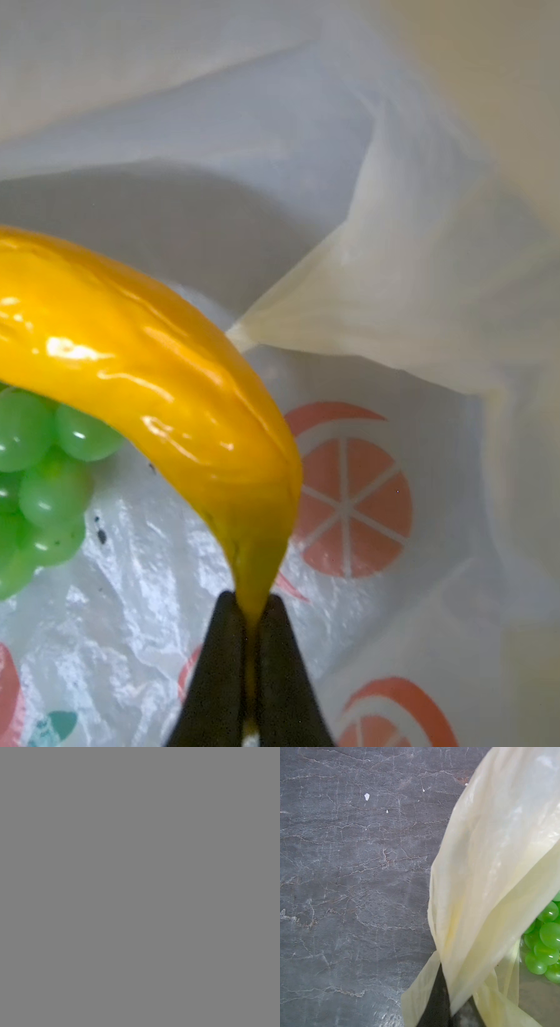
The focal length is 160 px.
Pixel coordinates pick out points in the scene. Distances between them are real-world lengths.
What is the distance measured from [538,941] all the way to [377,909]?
0.508ft

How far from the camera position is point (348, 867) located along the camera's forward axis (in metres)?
0.191

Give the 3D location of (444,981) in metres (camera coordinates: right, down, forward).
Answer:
(0.012, 0.040, 0.072)

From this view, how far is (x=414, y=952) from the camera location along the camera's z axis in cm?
15.8

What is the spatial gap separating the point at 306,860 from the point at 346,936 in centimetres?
9.4

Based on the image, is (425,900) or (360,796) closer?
(425,900)

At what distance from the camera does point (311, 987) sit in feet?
0.547

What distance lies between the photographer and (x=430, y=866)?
0.579 feet

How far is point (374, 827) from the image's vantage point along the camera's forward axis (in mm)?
199

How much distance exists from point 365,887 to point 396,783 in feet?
0.434

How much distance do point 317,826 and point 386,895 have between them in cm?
11.8

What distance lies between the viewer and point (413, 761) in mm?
217

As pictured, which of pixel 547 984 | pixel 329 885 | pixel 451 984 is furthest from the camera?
pixel 329 885

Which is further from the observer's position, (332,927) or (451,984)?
(332,927)

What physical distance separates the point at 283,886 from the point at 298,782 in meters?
0.130

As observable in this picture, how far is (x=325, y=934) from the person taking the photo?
17.7 cm

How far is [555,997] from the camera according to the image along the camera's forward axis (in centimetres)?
12.6

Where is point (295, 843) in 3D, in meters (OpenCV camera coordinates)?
(-0.137, -0.047, 0.208)

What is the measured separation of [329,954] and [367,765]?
0.722 ft

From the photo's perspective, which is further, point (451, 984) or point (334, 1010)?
point (334, 1010)

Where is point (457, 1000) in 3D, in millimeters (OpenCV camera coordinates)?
(16, 43, 64)

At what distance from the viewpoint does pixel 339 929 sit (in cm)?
17.6

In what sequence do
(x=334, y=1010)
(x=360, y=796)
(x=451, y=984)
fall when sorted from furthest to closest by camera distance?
(x=360, y=796) → (x=334, y=1010) → (x=451, y=984)
